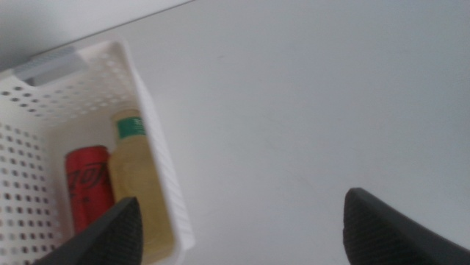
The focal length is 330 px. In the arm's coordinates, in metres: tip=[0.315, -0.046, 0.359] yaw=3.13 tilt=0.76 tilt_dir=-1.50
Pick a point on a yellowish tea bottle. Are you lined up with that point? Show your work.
Yellowish tea bottle: pixel (136, 183)
Spot straight below the gripper: (265, 249)
Error right in the image ≈ -0.140 m
Error up in the image ≈ 0.072 m
Image right, in the arm's axes = (cos(yaw), sin(yaw)) = (cos(3.13), sin(3.13)) = (-1.000, 0.012)
Image up, in the arm's axes = (-sin(yaw), cos(yaw)) = (-0.012, -1.000)
Move = error right * image right + error up * image up = -0.140 * (-1.000, 0.012) + 0.072 * (-0.012, -1.000) = (0.139, -0.074) m
Goal = tip + move = (0.315, -0.046) + (0.139, -0.074) = (0.454, -0.120) m
Length of the move = sqrt(0.139^2 + (-0.074)^2) = 0.157 m
Lined up (within 0.02 m)? 0.157 >= 0.02, so no
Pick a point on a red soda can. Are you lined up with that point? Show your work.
Red soda can: pixel (90, 187)
Spot straight below the gripper: (265, 249)
Error right in the image ≈ -0.199 m
Error up in the image ≈ 0.074 m
Image right, in the arm's axes = (cos(yaw), sin(yaw)) = (cos(3.13), sin(3.13)) = (-1.000, 0.012)
Image up, in the arm's axes = (-sin(yaw), cos(yaw)) = (-0.012, -1.000)
Move = error right * image right + error up * image up = -0.199 * (-1.000, 0.012) + 0.074 * (-0.012, -1.000) = (0.198, -0.076) m
Goal = tip + move = (0.315, -0.046) + (0.198, -0.076) = (0.513, -0.122) m
Length of the move = sqrt(0.198^2 + (-0.076)^2) = 0.212 m
Lined up (within 0.02 m)? 0.212 >= 0.02, so no
